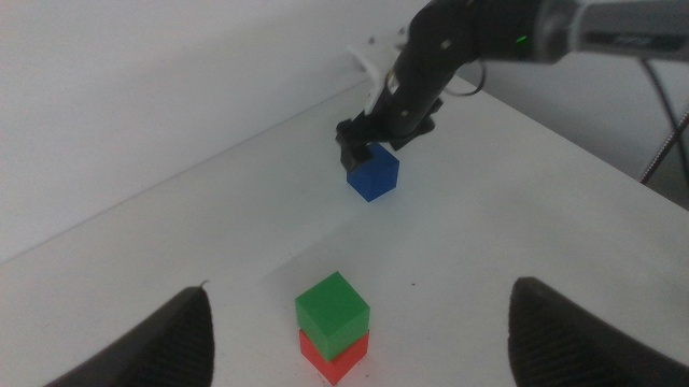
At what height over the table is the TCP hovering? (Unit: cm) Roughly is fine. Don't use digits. Thirty-nine centimetres
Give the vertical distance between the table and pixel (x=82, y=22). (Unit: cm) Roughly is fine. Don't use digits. Twenty-five centimetres
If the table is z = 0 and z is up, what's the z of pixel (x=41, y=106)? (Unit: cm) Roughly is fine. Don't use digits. Eighteen centimetres
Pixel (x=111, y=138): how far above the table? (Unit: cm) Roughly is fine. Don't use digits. Ten centimetres
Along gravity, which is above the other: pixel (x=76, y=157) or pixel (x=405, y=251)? Pixel (x=76, y=157)
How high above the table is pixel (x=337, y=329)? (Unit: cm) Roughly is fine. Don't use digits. Eleven centimetres
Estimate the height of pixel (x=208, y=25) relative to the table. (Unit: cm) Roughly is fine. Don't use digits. Nineteen centimetres
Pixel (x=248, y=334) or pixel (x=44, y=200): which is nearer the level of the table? Pixel (x=248, y=334)
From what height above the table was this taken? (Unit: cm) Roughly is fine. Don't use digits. Fifty centimetres
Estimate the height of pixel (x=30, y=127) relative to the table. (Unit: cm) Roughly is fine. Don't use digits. Sixteen centimetres
